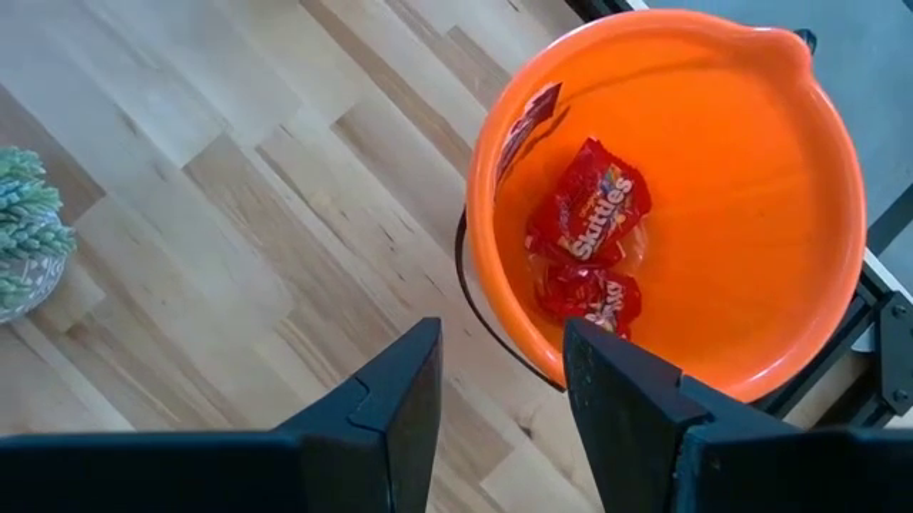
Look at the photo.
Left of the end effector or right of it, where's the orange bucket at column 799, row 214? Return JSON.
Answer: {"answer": "right"}
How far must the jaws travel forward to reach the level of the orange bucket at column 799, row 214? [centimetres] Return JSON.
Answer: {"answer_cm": 11.1}
